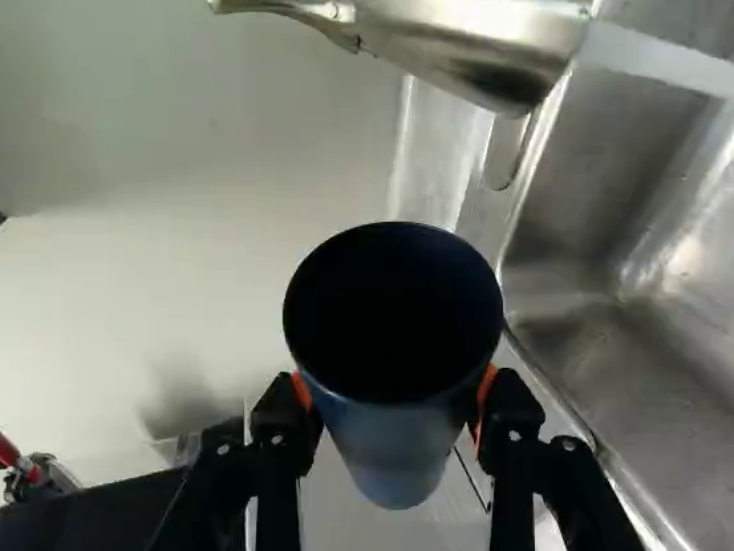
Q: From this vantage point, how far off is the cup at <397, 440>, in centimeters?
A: 9.7 cm
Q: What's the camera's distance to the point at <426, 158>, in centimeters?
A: 41.8 cm
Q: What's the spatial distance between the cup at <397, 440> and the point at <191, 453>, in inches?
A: 20.2 in
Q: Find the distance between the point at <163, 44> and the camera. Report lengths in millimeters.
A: 322 mm
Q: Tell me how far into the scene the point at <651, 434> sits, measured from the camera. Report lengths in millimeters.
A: 258 mm
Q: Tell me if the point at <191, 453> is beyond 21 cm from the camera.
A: yes
